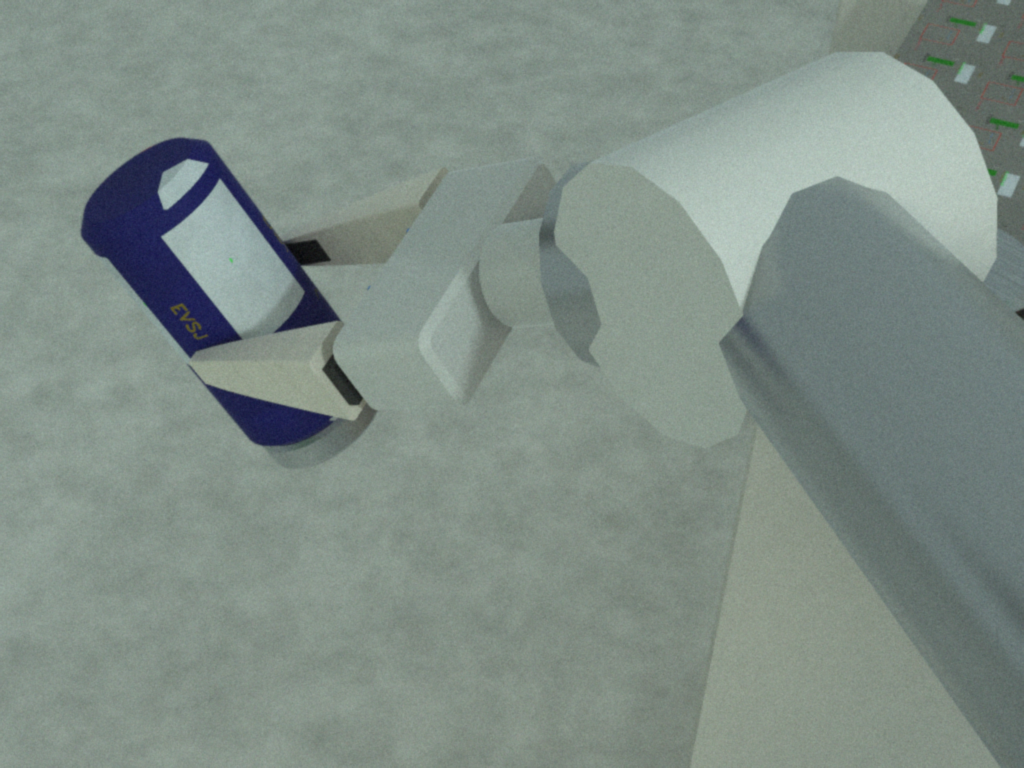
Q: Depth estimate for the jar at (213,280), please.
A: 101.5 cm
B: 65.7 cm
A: B
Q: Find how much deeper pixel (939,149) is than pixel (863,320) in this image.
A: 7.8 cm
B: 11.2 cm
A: A
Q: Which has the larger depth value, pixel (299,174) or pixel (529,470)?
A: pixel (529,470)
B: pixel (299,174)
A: B
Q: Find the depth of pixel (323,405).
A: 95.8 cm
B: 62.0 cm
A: B
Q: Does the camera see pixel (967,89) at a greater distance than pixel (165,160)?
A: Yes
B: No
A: A
